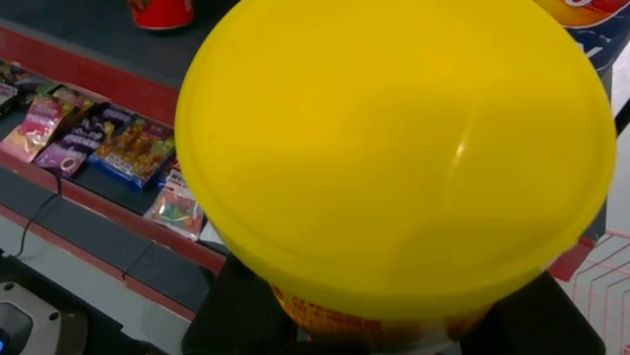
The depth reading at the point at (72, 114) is 95cm.
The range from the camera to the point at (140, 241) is 122cm.
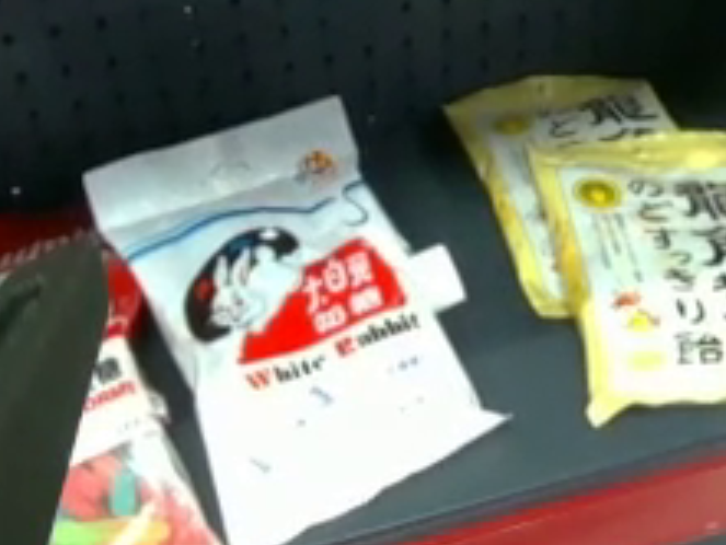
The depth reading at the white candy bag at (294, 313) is 52cm.
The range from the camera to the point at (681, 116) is 67cm.
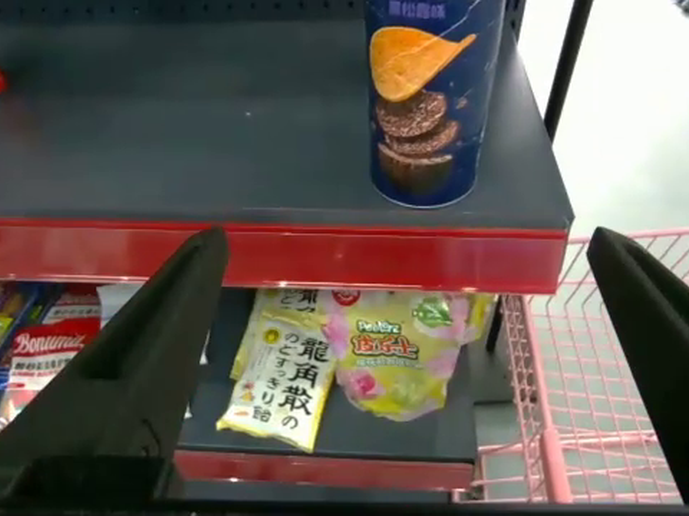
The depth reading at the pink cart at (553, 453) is 38cm.
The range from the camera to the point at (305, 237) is 27cm.
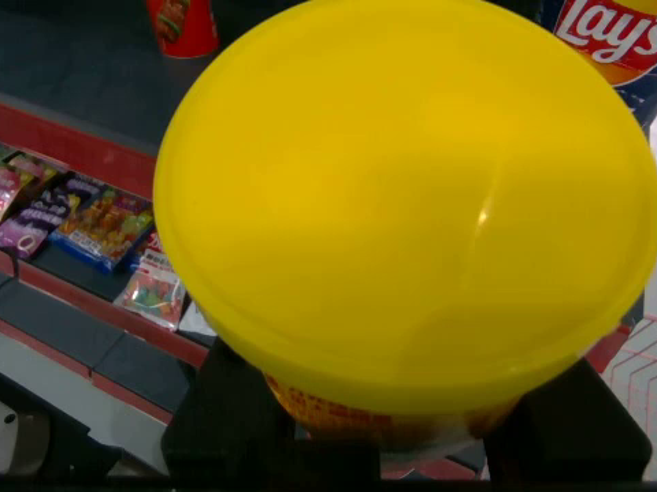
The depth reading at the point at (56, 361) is 122cm.
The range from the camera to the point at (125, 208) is 87cm.
